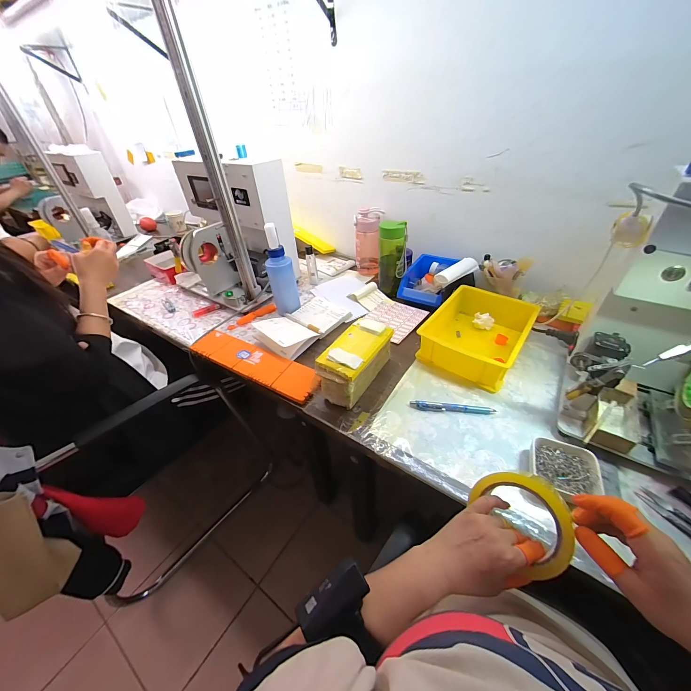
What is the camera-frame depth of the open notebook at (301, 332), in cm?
72.9
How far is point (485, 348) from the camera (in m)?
0.576
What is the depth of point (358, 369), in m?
0.523
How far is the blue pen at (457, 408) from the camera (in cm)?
51.6
